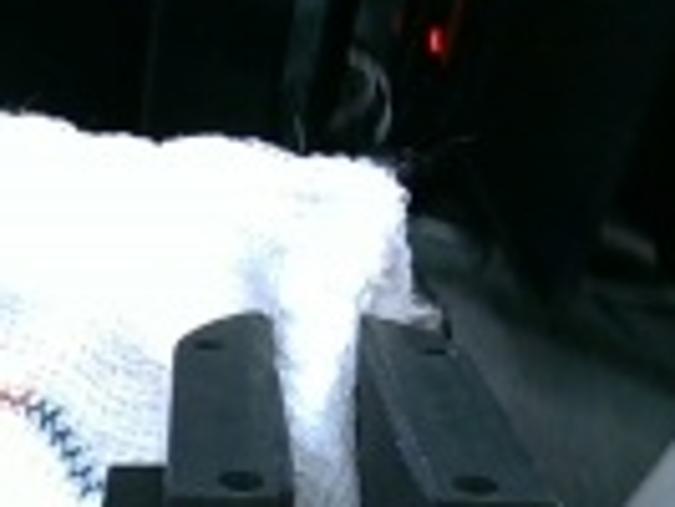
Between pixel [388, 139] and pixel [109, 53], the one lying at greater depth is pixel [388, 139].
Looking at pixel [388, 387] and pixel [2, 372], what sits nearer the lens is pixel [388, 387].
Looking through the camera, pixel [444, 22] is about 1.97 meters away.
The distance between the lens and pixel [560, 73] is 1.60 meters.
The depth at pixel [170, 190] is 0.14 meters.
